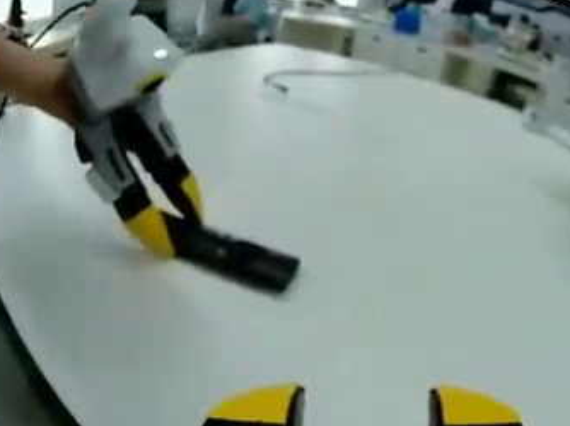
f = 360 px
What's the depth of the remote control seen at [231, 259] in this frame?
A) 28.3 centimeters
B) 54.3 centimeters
A

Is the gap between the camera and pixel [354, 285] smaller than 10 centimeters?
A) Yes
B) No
B

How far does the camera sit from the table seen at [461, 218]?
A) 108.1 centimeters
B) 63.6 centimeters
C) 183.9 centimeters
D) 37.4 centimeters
D

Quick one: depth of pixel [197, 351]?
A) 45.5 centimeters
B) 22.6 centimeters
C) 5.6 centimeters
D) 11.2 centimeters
B

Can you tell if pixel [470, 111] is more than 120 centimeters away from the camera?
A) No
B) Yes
A

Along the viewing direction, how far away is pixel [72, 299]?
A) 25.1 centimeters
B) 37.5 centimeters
A

